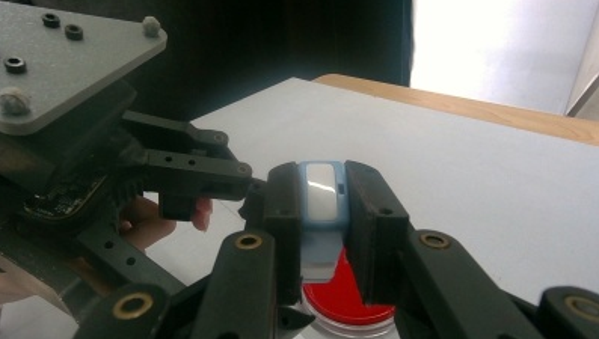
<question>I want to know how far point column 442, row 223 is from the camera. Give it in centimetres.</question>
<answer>~27.1cm</answer>
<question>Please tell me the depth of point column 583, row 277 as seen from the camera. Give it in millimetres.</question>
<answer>~214mm</answer>
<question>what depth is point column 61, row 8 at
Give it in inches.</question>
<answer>~37.0in</answer>
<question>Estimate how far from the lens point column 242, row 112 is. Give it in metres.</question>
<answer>~0.530m</answer>
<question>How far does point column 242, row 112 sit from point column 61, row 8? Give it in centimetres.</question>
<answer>~82.5cm</answer>
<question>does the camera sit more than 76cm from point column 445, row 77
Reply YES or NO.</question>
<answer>YES</answer>
